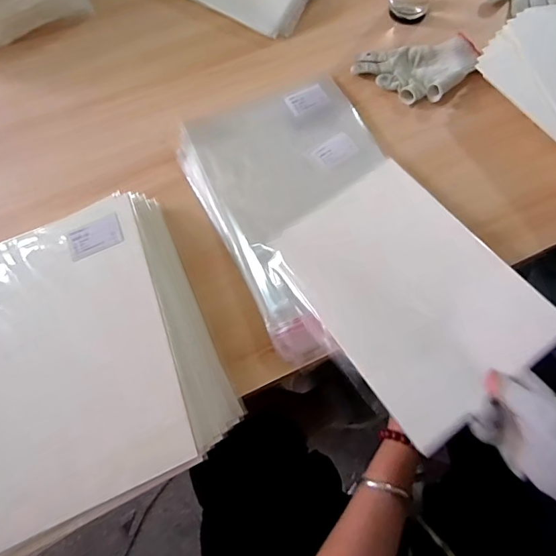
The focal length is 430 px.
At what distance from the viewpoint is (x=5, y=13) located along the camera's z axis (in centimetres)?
68.5

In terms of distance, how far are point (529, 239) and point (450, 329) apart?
0.587 feet

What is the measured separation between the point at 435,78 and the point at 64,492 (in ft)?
2.16

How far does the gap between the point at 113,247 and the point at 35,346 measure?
0.13 metres

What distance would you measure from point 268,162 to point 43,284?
1.004 feet

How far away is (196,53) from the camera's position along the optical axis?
0.70m

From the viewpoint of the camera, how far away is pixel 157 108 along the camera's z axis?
2.259 feet

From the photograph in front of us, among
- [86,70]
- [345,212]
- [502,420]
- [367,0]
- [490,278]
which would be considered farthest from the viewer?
[86,70]

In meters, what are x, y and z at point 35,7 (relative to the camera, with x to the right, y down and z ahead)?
(-0.409, -0.461, 0.695)

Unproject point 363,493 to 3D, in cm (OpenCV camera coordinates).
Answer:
(8.6, 20.2, 44.9)

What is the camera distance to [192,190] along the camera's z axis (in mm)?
609

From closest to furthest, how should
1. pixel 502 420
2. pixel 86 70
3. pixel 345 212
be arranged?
pixel 502 420 < pixel 345 212 < pixel 86 70

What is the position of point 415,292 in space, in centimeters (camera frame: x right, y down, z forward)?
(16.6, 1.5, 50.9)

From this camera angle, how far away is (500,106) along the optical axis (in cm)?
55.8

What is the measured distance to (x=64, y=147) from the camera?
679 millimetres

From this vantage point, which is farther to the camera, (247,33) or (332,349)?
(247,33)

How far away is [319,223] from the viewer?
0.56 m

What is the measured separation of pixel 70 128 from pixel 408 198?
0.54 m

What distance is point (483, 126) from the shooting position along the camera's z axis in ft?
1.86

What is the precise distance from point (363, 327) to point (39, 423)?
34.2 cm

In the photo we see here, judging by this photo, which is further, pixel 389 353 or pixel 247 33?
pixel 247 33

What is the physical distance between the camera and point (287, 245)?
0.56 m
